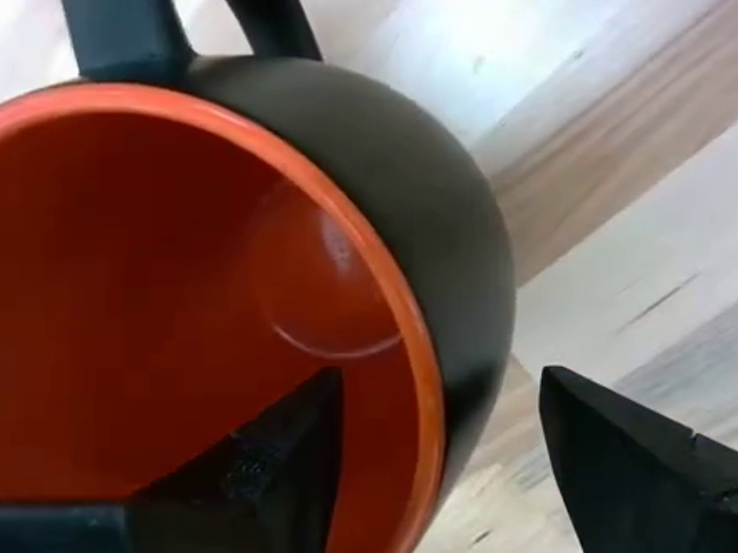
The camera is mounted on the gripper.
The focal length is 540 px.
lateral delta fingertips to the orange-lined mug
I need it in millimetres. No need to be exact.
For the fingers to line up with the orange-lined mug, the hand should shift 61 millimeters to the left.
How far from the tips of my gripper is the handle at (125, 27), in millimetres? No need to be exact.
Measured at the fingertips, my distance to the handle at (125, 27) is 86 millimeters.
What's the vertical misalignment between the gripper heading and the orange-lined mug, seen in the wrist cam, in millimetres? No need to be exact.
The TCP, moving up or down in the tool frame to center on the orange-lined mug, needs to go 25 millimeters up.
camera to the orange-lined mug distance pls
I need it in millimetres. No need to be exact.
In this image, the depth of the orange-lined mug is roughly 143 millimeters.
